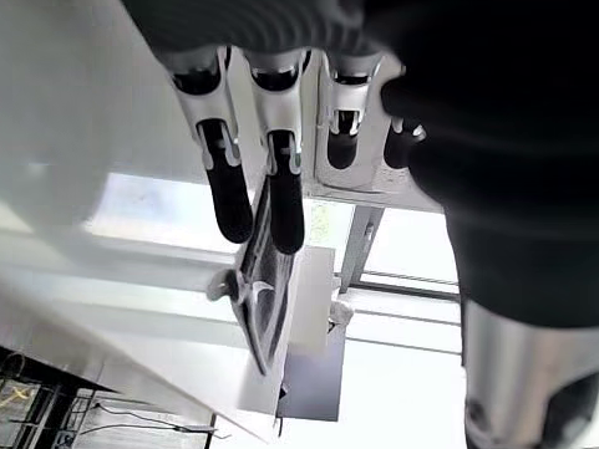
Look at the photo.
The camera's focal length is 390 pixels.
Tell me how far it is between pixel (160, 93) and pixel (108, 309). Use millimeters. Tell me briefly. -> Around 74 mm.
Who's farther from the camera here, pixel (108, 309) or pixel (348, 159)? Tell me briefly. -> It would be pixel (348, 159).
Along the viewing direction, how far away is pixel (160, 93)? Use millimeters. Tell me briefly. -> 138 mm, roughly.
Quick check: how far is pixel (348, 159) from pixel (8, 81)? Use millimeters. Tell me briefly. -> Around 116 mm, point to point.
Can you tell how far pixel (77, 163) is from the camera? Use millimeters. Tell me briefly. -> About 108 mm from the camera.
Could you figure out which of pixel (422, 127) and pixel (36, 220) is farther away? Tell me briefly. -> Probably pixel (36, 220).
